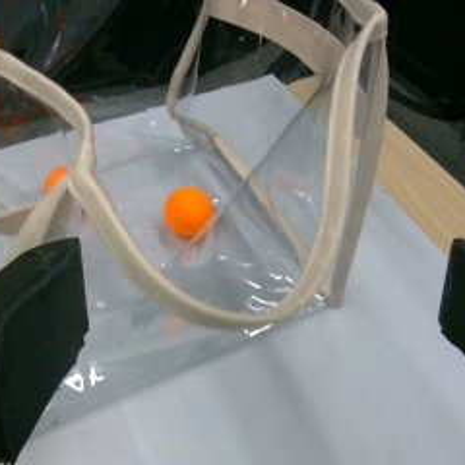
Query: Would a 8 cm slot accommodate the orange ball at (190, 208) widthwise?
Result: yes
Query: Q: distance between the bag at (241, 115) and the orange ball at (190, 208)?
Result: ~16.4 cm
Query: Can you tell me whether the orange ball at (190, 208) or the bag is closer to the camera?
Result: Should be the orange ball.
